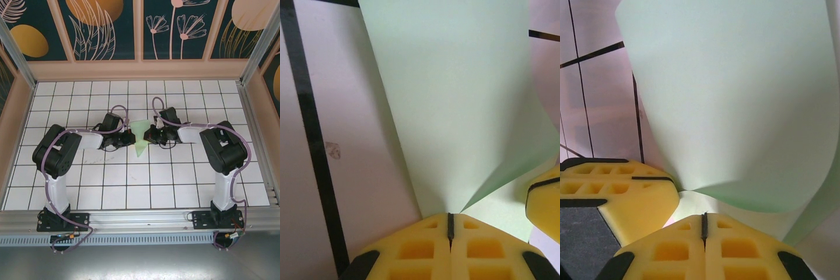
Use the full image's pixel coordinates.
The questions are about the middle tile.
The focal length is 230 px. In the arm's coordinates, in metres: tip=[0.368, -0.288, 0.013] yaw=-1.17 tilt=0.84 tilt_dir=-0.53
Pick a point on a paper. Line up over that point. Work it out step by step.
Paper: pixel (454, 105)
Spot straight below the gripper: (445, 223)
Offset right in the picture: about 0.003 m
Offset up in the picture: about 0.050 m
Picture right, in the arm's axes = (cos(yaw), sin(yaw)) = (cos(-1.17), sin(-1.17)) = (0.390, -0.921)
Picture up, in the arm's axes = (-sin(yaw), cos(yaw)) = (0.921, 0.390)
Move = offset right * picture right + offset up * picture up = 0.003 * (0.390, -0.921) + 0.050 * (0.921, 0.390) = (0.047, 0.017) m
Goal = tip + move = (0.368, -0.288) + (0.047, 0.017) = (0.415, -0.271) m
Distance to move = sqrt(0.047^2 + 0.017^2) = 0.050 m
Lined up to begin with (within 0.02 m)? 0.050 >= 0.02, so no
